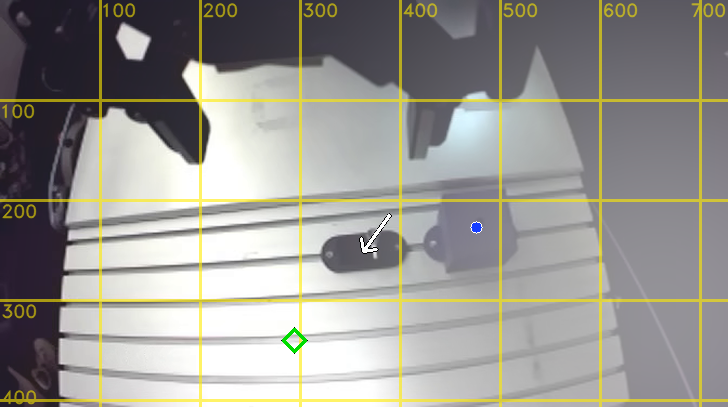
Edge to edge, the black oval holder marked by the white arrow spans 0.04 m.
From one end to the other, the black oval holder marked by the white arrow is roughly 0.11 m.
